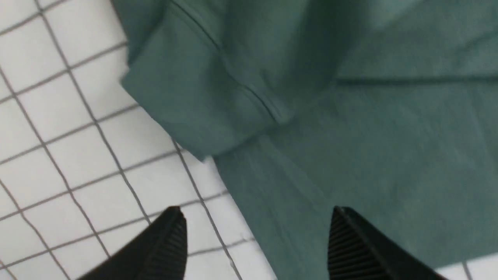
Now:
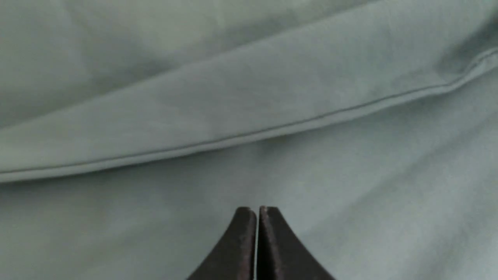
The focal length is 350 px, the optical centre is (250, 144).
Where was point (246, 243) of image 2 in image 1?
on the gripper
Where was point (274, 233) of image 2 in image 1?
on the gripper
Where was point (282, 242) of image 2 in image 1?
on the gripper
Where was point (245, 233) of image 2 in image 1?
on the gripper
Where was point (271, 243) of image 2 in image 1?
on the gripper
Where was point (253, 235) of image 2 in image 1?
on the gripper
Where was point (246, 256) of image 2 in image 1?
on the gripper
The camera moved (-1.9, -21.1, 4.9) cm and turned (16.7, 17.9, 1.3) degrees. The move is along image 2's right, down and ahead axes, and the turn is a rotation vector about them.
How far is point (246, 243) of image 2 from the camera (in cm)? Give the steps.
In image 1: it moves with the camera, so can't triangulate
Depth ≈ 9.0 cm
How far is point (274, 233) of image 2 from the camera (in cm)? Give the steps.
In image 1: it moves with the camera, so can't triangulate
Depth ≈ 9.4 cm
